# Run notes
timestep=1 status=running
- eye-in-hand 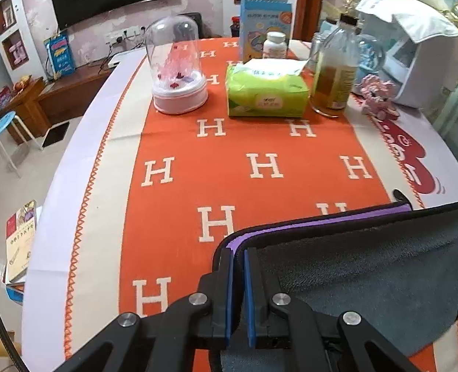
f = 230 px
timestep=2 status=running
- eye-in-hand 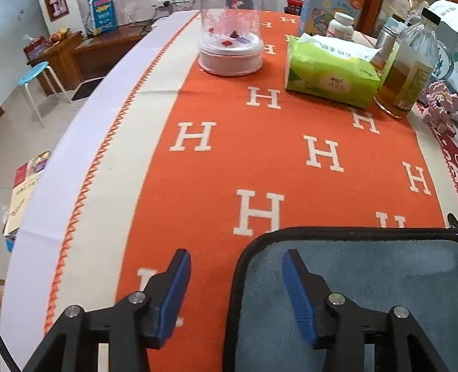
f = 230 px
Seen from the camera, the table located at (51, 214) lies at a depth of 20.5 cm.
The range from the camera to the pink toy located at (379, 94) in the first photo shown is 37.1 cm.
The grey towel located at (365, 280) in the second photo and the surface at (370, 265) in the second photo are 1.6 cm apart.
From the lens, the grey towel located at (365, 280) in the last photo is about 16.2 cm away.
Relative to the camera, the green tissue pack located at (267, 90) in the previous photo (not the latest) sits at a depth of 34.2 cm.
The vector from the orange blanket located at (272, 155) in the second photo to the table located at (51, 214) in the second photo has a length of 26.7 cm.
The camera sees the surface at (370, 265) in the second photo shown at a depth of 17.0 cm.
